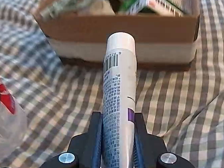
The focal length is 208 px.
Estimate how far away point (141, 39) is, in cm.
25.5
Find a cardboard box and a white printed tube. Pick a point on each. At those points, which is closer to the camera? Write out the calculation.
Cardboard box: pixel (76, 30), depth ~ 26.3 cm
White printed tube: pixel (119, 107), depth ~ 10.4 cm
Depths: 10.4 < 26.3
Answer: white printed tube
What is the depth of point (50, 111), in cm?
26.3
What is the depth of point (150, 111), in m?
0.26
